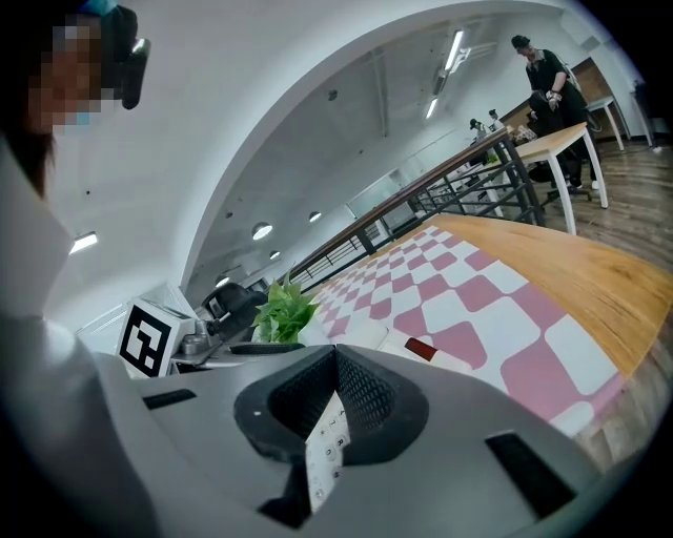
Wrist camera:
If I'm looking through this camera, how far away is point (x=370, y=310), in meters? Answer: Roughly 0.415m
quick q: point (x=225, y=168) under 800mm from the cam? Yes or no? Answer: No
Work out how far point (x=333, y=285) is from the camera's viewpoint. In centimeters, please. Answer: Roughly 92.1cm
